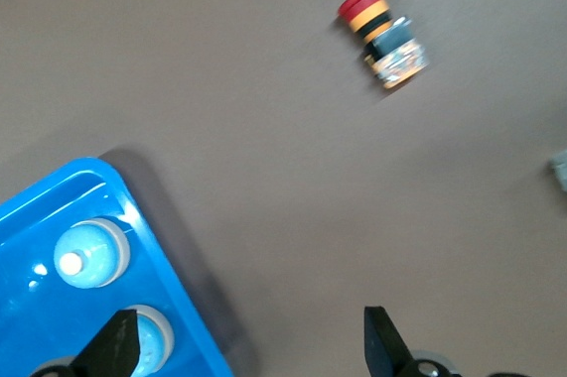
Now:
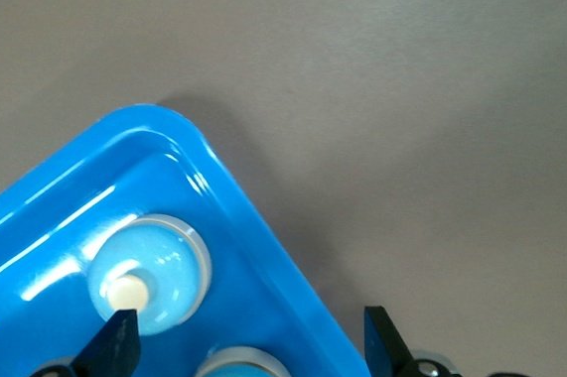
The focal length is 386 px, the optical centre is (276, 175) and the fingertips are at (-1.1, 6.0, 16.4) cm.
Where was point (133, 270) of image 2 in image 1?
[76, 250]
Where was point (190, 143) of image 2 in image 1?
[113, 182]
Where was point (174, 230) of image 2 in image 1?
[106, 230]
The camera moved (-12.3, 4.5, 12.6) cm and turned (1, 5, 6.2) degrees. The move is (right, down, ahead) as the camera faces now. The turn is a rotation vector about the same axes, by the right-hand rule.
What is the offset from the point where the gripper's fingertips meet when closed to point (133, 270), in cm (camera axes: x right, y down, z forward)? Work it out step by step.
Match in image 1: (76, 250)
Lens distortion: small
Without the rotation = (76, 250) rotated by (-1, -5, -6.2) degrees = (41, 285)
Parallax in x = 41 - 133 = -92 px
Pixels from centre = 41 - 276 = -235 px
Depth = (focal length * move right - pixels from centre * move ahead) / parallax = (386 * (-12.3) - (-235) * 12.6) / (-92) = (-4747.8 - (-2961)) / (-92) = -1786.8 / (-92) = 19.4 cm
Right of the camera = (x - centre x) * depth / focal length = (133 - 276) * 19.4 / 386 = -7.2 cm
Down from the camera = (y - centre y) * depth / focal length = (270 - 175) * 19.4 / 386 = 4.8 cm
From the fingertips = (right, down, depth) - fingertips = (-7.2, 4.8, 19.4) - (-1.1, 6.0, 16.4) = (-6.1, -1.2, 3.0) cm
Between the fingers? no
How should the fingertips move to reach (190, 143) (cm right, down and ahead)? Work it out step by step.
Match in image 1: (113, 182)
Lens distortion: small
Without the rotation = (113, 182) rotated by (-1, -5, -6.2) degrees = (74, 209)
Parallax in x = 74 - 190 = -116 px
Pixels from centre = 74 - 276 = -202 px
Depth = (focal length * move right - pixels from centre * move ahead) / parallax = (386 * (-12.3) - (-202) * 12.6) / (-116) = (-4747.8 - (-2545.2)) / (-116) = -2202.6 / (-116) = 19.0 cm
Right of the camera = (x - centre x) * depth / focal length = (190 - 276) * 19.0 / 386 = -4.2 cm
Down from the camera = (y - centre y) * depth / focal length = (143 - 175) * 19.0 / 386 = -1.6 cm
From the fingertips = (right, down, depth) - fingertips = (-4.2, -1.6, 19.0) - (-1.1, 6.0, 16.4) = (-3.1, -7.6, 2.6) cm
Between the fingers? no
